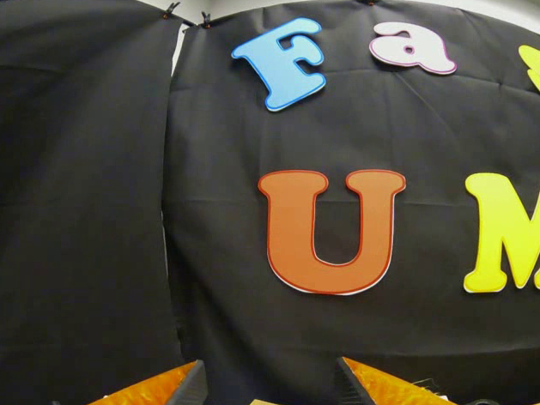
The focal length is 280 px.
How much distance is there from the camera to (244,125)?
62.1 centimetres

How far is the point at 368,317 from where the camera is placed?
467 millimetres

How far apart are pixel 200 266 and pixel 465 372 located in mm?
672

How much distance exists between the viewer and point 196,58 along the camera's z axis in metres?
0.687

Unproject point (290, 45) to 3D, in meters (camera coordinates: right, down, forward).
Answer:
(0.048, -0.476, 0.607)

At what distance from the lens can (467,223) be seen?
1.421ft

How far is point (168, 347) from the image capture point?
1.772 feet

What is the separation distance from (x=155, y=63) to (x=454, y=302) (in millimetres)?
958

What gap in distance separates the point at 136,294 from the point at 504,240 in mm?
793

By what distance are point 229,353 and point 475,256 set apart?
60.1 cm

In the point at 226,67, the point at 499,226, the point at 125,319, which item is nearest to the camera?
the point at 499,226

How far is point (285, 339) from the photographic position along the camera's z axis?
0.510 metres

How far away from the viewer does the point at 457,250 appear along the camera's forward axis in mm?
433

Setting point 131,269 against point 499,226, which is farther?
point 131,269

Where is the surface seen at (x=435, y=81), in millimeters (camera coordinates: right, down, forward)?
(360, -331, 478)

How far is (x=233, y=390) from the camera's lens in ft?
1.753

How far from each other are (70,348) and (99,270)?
0.212 meters

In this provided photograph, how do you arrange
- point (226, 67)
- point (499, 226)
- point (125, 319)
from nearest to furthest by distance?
point (499, 226) < point (125, 319) < point (226, 67)

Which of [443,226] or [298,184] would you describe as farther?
[298,184]

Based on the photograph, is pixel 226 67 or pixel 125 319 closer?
pixel 125 319

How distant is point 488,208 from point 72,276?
848 mm

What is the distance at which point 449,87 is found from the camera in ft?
1.528

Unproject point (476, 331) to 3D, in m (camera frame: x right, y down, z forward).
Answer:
(0.427, 0.280, 0.382)
